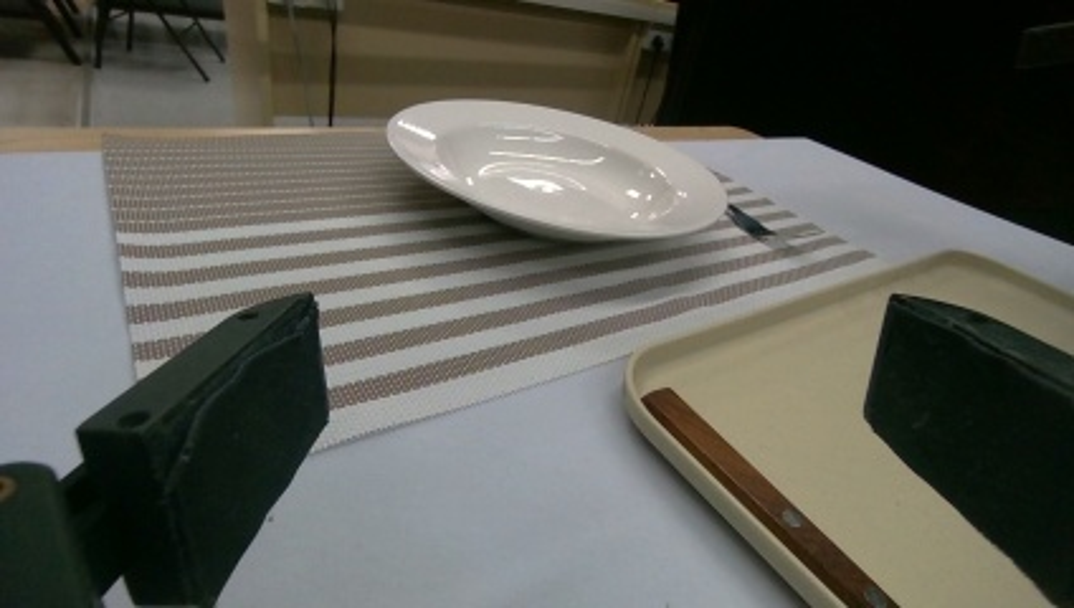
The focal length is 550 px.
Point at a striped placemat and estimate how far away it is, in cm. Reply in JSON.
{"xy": [315, 241], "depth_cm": 27.1}
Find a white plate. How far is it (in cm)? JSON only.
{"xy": [558, 171], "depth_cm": 40.1}
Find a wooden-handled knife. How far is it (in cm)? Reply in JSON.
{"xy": [763, 497], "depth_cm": 17.2}
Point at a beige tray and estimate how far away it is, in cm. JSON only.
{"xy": [789, 368], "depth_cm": 25.5}
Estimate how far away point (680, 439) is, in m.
0.190
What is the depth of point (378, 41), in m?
1.406
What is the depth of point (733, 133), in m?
0.733
